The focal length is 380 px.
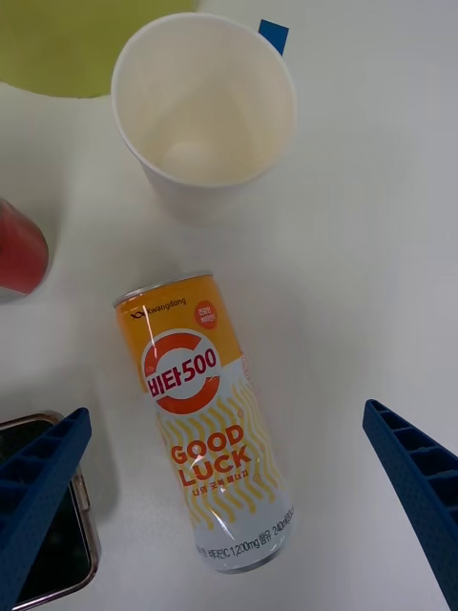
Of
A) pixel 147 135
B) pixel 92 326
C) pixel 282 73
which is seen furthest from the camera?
pixel 92 326

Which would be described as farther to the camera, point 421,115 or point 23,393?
point 421,115

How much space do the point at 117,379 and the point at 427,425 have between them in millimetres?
189

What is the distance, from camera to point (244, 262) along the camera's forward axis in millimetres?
223

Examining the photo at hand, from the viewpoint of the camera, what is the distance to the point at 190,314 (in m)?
0.17

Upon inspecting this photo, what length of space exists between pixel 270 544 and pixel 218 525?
25 millimetres

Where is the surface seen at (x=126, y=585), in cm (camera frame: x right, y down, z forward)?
(-5.5, 15.1, 20.0)

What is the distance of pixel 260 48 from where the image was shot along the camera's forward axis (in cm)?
14.8

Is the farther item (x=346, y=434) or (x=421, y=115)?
(x=421, y=115)

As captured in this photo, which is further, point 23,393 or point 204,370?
point 23,393

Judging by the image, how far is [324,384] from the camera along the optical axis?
8.80 inches

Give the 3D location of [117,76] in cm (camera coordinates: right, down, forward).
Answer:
(-4.1, -8.6, 13.8)

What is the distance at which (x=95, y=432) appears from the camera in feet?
0.67

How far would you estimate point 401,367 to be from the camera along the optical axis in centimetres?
23.1

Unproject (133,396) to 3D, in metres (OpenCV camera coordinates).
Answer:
(-0.053, 0.050, 0.209)

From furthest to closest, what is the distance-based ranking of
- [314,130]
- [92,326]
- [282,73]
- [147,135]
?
[314,130], [92,326], [147,135], [282,73]

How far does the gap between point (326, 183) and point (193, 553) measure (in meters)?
0.23

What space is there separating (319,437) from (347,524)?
5.3 centimetres

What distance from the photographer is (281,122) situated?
0.15 m

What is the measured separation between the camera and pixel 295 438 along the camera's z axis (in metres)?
0.22

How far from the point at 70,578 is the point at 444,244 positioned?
0.28m

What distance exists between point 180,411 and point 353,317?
4.92 inches

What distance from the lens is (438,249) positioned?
241mm
